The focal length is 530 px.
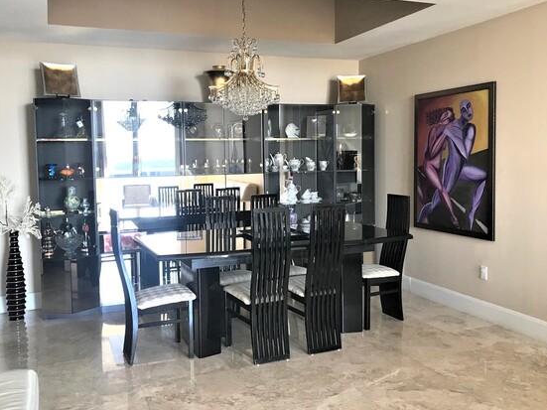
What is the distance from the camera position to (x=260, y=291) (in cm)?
376

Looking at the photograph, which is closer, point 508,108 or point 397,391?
point 397,391

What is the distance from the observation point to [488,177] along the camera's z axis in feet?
15.2

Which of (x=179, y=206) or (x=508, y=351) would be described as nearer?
(x=508, y=351)

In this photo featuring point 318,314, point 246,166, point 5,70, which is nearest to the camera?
point 318,314

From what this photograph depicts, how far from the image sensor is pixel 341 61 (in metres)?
6.42

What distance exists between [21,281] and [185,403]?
249 cm

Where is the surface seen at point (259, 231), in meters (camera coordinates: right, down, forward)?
(-0.10, 0.18, 3.60)

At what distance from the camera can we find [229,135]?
5.73 m

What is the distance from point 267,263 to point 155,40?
269 cm

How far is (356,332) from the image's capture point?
4.42 m

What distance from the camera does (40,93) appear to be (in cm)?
510

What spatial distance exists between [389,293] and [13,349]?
313 centimetres

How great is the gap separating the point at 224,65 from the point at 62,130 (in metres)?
1.86

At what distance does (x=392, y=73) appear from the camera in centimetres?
584

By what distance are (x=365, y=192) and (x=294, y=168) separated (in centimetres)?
89

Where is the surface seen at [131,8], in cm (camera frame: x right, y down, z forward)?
(-128, -178, 467)

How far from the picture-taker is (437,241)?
531 cm

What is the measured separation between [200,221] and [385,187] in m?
2.18

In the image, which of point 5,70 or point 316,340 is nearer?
point 316,340

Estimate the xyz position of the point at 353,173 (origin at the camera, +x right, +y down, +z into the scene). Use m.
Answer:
(0.94, -0.37, 6.18)

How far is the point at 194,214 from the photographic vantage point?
5399 mm

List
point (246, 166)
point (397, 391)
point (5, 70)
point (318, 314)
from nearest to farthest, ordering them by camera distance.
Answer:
point (397, 391)
point (318, 314)
point (5, 70)
point (246, 166)
